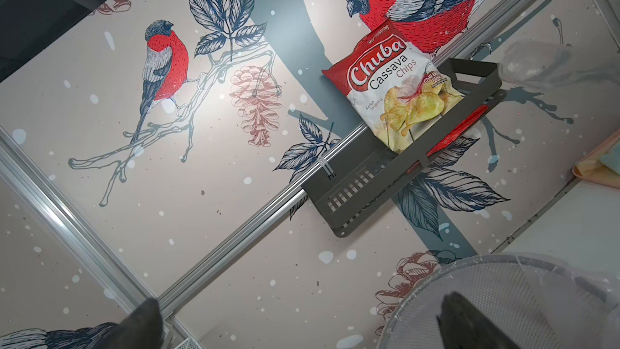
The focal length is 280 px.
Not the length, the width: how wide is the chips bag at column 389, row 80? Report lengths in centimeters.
approximately 22 cm
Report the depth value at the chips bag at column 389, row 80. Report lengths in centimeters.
approximately 55 cm
